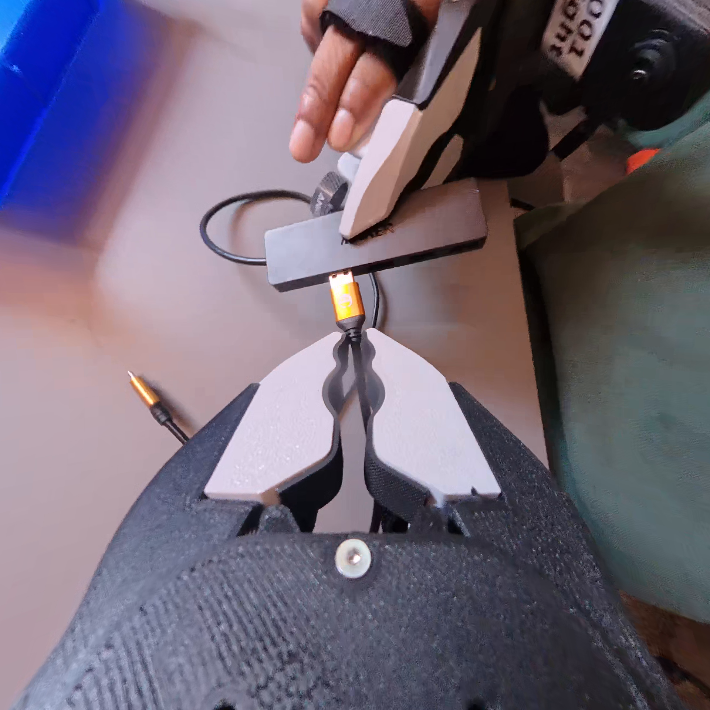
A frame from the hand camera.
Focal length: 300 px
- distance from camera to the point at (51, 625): 0.153 meters.
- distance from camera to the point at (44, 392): 0.168 meters.
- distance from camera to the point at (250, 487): 0.065 meters.
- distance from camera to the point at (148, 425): 0.179 meters.
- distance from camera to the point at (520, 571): 0.049 meters.
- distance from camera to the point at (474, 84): 0.145 meters.
